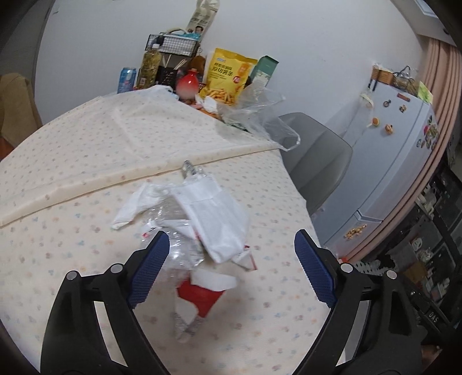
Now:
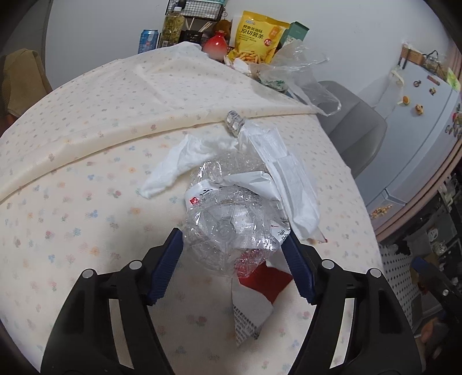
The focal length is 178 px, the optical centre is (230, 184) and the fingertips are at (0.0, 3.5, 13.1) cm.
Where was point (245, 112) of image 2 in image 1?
[200, 159]
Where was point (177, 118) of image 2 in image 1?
[141, 170]
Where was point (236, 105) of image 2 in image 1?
[194, 152]
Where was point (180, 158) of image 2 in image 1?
[138, 200]
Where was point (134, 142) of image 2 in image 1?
[109, 188]
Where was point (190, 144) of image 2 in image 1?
[145, 190]
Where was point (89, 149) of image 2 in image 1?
[76, 193]
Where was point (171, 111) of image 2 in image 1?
[138, 162]
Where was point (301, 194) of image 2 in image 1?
[221, 228]
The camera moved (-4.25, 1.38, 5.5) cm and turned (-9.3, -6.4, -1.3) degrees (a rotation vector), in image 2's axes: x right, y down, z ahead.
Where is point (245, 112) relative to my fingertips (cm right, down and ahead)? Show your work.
Same point in image 1: (200, 159)
Lens distortion: small
Without the rotation = (200, 159) rotated by (9.3, 6.4, 1.3) degrees = (220, 129)
Disparity in x = 220 - 245 = -25 px
Pixels from centre = 220 - 230 = -10 px
Depth = (focal length * move right - pixels from centre * move ahead) / disparity = (178 * (-4.25) - (-10) * 5.5) / (-25) = (-756.5 - (-55)) / (-25) = -701.5 / (-25) = 28.1 cm
Right of the camera: about 2.4 cm
Down from the camera: about -12.1 cm
From the fingertips = (right, down, depth) - fingertips = (2.4, -12.1, 28.1) - (0.0, 3.5, 13.1) = (2.4, -15.6, 15.0) cm
Between the fingers? no
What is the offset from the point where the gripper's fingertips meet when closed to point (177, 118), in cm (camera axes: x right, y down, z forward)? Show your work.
Same point in image 1: (141, 170)
Lens distortion: too large to triangulate
Estimated depth: about 20.2 cm
Right of the camera: about -6.5 cm
Down from the camera: about -8.2 cm
From the fingertips = (right, down, depth) - fingertips = (-6.5, -8.2, 20.2) - (0.0, 3.5, 13.1) = (-6.5, -11.7, 7.1) cm
Between the fingers? no
